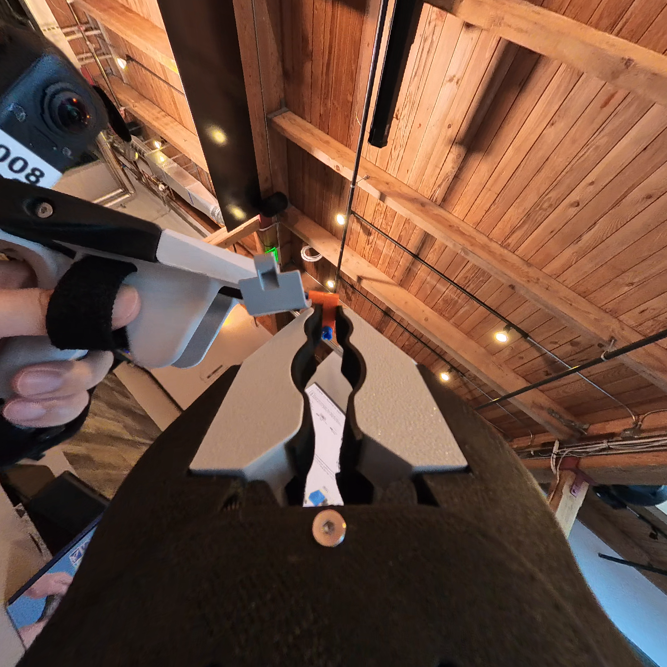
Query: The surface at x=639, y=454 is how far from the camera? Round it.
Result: approx. 2.3 metres
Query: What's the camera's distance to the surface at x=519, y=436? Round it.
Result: approx. 4.0 metres
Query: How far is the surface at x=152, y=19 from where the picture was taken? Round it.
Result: approx. 3.6 metres
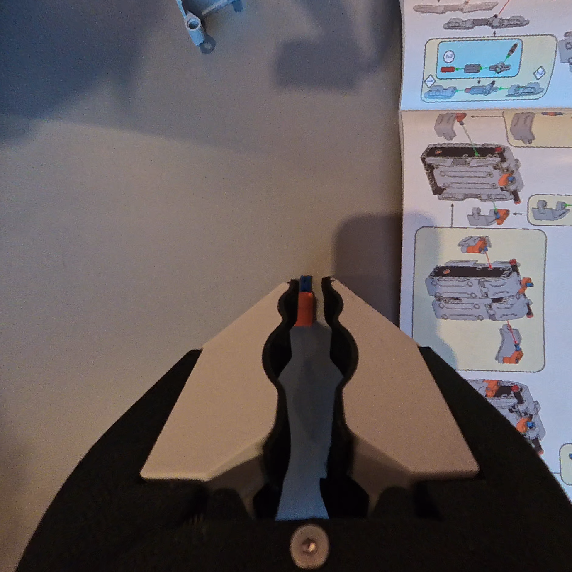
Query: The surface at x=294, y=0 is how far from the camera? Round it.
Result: approx. 0.2 metres
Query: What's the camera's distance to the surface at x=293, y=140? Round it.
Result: approx. 0.2 metres
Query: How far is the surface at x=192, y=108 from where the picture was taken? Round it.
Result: approx. 0.2 metres
